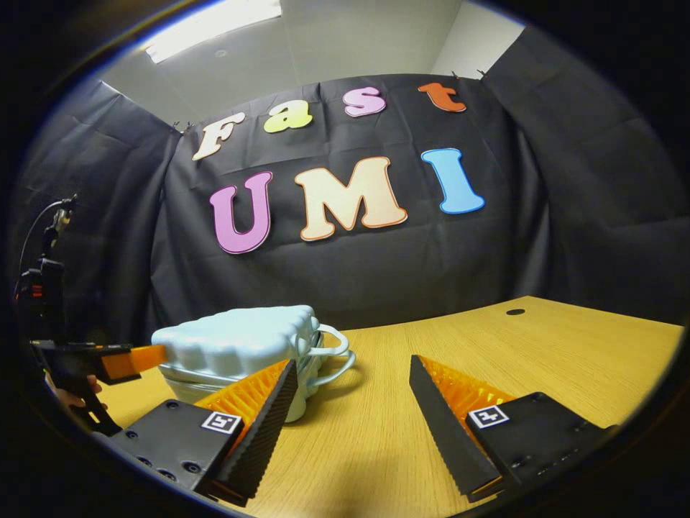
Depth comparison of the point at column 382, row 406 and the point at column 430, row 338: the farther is the point at column 430, row 338.
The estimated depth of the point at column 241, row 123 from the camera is 1043 mm.
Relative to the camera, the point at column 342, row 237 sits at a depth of 818 mm.
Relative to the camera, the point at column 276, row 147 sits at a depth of 951 mm.
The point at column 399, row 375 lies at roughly 354 mm from the camera.
